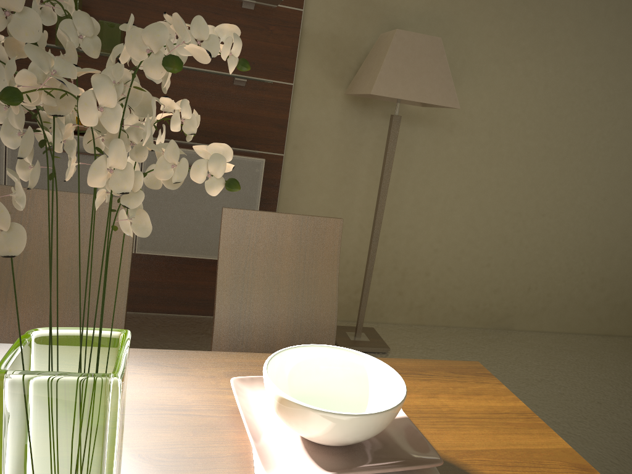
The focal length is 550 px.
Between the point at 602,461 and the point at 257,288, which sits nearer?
the point at 257,288

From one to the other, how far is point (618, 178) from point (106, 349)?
13.2 ft

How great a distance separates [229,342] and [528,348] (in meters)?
2.74

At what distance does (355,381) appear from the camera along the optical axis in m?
0.97

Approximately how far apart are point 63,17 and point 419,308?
2.70 metres

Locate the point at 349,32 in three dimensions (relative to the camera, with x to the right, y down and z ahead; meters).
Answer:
(0.19, -1.19, 3.18)

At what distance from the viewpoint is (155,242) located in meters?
2.85

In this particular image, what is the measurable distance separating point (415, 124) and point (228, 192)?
1.29m

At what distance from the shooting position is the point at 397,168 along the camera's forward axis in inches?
136

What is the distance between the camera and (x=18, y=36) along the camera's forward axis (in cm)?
40

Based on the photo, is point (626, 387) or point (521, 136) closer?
point (626, 387)

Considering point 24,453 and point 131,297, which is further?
point 131,297

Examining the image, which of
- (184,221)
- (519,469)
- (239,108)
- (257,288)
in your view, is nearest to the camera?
(519,469)

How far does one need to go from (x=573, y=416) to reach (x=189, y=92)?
105 inches

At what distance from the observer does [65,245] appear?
141 centimetres

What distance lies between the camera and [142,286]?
10.6 ft

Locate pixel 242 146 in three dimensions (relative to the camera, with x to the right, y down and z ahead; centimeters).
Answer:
(-42, -52, 317)

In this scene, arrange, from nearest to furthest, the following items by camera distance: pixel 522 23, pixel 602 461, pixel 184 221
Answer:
pixel 602 461 < pixel 184 221 < pixel 522 23

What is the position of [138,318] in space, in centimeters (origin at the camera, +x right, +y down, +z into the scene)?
(-104, 47, 320)

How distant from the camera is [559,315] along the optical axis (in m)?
4.01

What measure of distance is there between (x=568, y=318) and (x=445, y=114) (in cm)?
182

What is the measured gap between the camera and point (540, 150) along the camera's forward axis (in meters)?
3.64

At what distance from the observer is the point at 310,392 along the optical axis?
96 centimetres
